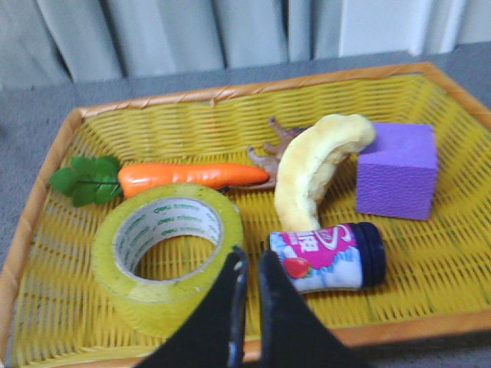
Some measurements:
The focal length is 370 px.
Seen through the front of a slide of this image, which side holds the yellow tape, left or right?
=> left
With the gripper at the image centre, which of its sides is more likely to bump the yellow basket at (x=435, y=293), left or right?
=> right
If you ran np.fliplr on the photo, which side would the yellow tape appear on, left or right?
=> right
